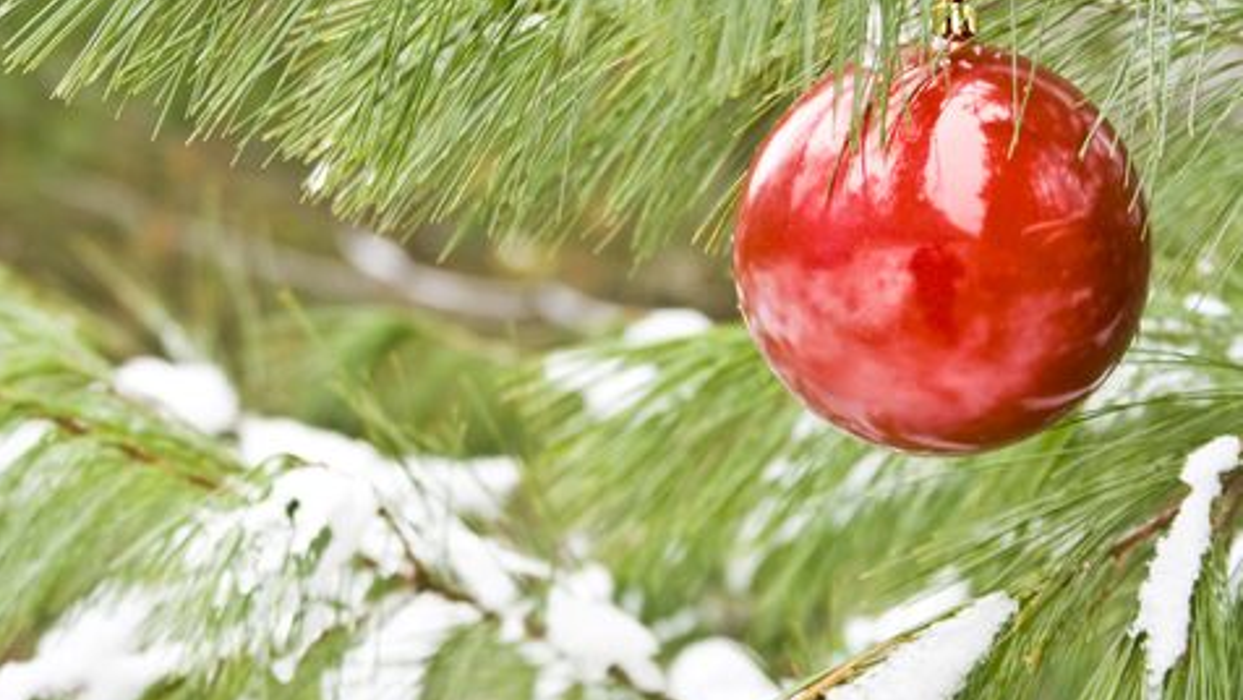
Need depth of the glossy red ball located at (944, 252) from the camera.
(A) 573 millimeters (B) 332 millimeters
(A)
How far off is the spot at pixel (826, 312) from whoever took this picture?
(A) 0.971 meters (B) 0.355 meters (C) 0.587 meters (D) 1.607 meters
(C)
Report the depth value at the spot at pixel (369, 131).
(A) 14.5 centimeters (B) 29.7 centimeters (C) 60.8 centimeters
(C)
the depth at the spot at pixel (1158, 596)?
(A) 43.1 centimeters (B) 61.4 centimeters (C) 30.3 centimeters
(B)
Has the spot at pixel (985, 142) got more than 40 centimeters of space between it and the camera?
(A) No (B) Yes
(B)
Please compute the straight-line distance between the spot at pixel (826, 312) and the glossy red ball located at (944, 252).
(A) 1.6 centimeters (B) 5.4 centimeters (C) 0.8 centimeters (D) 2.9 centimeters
(D)
